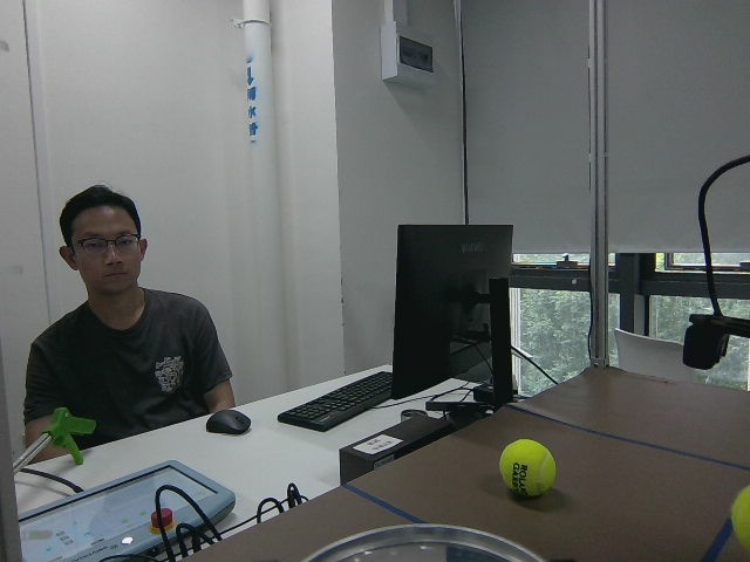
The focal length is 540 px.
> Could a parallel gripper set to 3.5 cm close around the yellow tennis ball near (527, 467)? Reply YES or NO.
NO
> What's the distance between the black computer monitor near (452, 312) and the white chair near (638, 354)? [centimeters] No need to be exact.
Approx. 115 cm
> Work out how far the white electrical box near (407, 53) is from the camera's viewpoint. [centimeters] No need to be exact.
Approx. 248 cm
